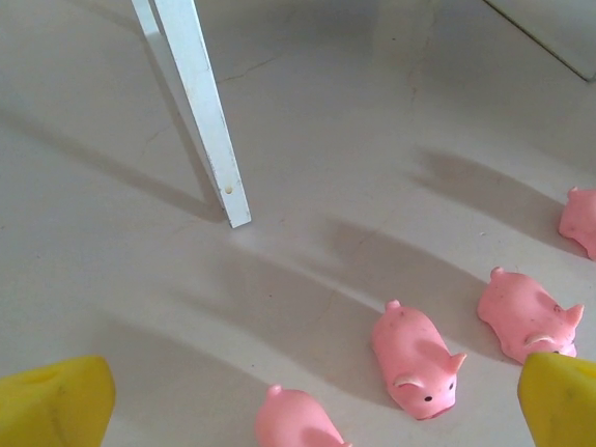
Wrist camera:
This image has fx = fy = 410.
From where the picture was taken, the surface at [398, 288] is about 0.209m away.
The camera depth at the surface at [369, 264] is 0.217m.
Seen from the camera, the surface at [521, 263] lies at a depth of 0.215m.
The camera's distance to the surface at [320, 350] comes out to 0.193m.
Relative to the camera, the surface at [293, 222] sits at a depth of 0.231m.
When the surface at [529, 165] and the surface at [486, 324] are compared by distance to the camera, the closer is the surface at [486, 324].
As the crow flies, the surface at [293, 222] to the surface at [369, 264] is 0.049m.
